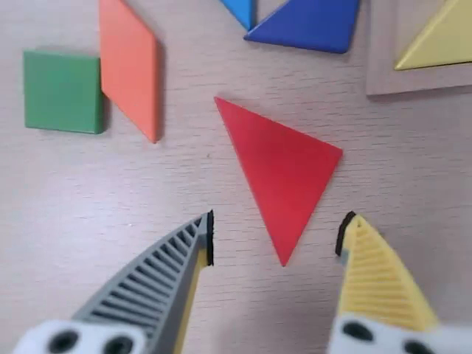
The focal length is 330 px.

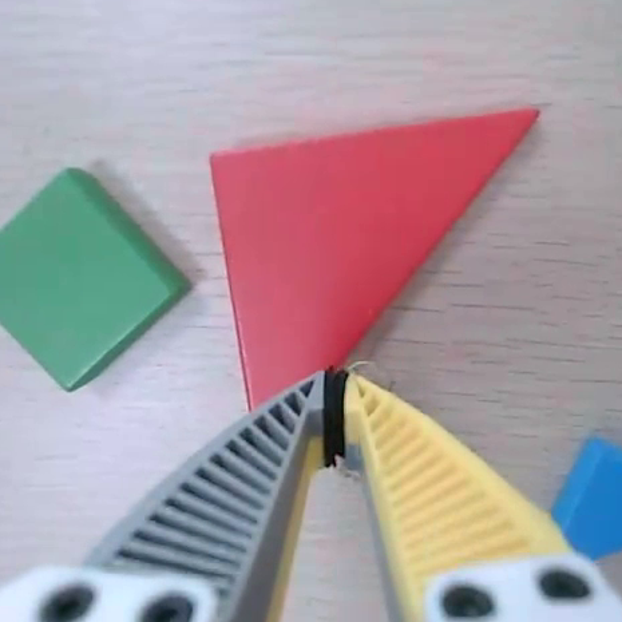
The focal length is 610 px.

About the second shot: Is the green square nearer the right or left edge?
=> left
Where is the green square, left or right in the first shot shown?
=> left
